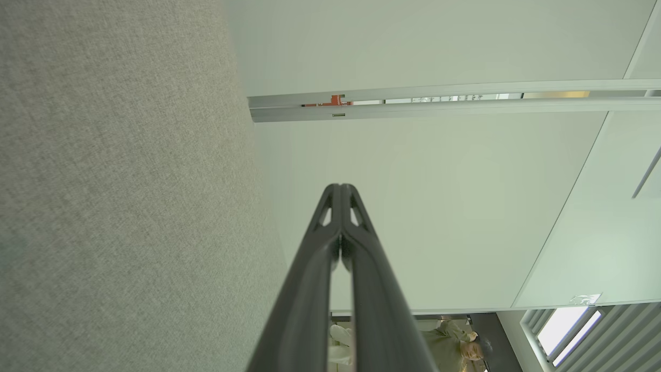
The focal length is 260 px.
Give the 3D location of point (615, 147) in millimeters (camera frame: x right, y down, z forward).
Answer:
(827, -110, 712)

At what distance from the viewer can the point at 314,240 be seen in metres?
0.077

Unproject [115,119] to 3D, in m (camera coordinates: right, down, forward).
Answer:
(-0.134, -0.041, 0.158)

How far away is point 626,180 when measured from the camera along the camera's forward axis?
0.773 meters

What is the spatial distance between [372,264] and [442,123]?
29.16 inches

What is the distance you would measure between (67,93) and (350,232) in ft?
0.540

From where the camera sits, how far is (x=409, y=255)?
1017 mm

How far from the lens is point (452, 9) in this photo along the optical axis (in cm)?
56.1

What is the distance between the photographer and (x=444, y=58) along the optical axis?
0.620 meters

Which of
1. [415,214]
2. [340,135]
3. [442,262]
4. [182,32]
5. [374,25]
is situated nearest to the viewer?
[182,32]

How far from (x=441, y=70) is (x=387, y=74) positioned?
13.2 cm

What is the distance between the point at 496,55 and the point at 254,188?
2.102ft

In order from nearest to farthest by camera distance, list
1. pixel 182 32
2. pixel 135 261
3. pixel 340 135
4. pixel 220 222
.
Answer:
pixel 135 261
pixel 182 32
pixel 220 222
pixel 340 135

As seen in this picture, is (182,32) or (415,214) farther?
(415,214)

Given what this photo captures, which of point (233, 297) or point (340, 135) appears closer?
point (233, 297)

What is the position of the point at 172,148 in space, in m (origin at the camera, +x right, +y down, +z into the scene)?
(-0.127, -0.030, 0.209)

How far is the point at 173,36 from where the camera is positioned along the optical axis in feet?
0.688

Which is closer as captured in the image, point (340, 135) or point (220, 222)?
point (220, 222)

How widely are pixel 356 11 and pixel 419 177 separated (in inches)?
19.42

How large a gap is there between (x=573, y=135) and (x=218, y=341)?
960mm

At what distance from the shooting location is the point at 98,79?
146mm

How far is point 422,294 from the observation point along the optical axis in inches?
45.37

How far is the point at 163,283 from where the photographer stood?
0.648 feet
